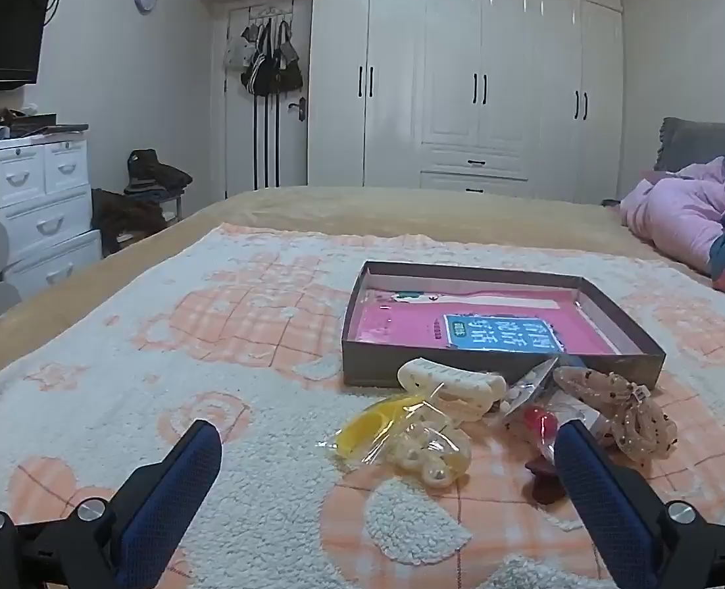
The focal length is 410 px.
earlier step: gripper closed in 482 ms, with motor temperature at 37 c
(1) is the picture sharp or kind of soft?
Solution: it's a bit soft and grainy, but the main things are still easy to make out.
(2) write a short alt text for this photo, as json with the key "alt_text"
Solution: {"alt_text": "a gripper over a bed with a shallow open box and a small pile of hair accessories on a white and peach blanket"}
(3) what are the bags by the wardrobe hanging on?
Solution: they're hanging from hooks on the white door next to the wardrobe.
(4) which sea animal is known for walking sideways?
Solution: a crab
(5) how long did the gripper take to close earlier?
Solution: 482 ms
(6) Between the surface at (361, 366) and the spotted beige bow at pixel (626, 415), which is nearer the lens? Answer in a sentence.
Solution: Of the spotted beige bow at pixel (626, 415) and the surface at (361, 366), the lower depth value goes to the spotted beige bow at pixel (626, 415).
(7) Could you estimate how far the shallow brown box at pixel (386, 361) is from the camera? Answer in a sentence.
Solution: Judging by eye, the shallow brown box at pixel (386, 361) is 32.0 centimeters from the camera.
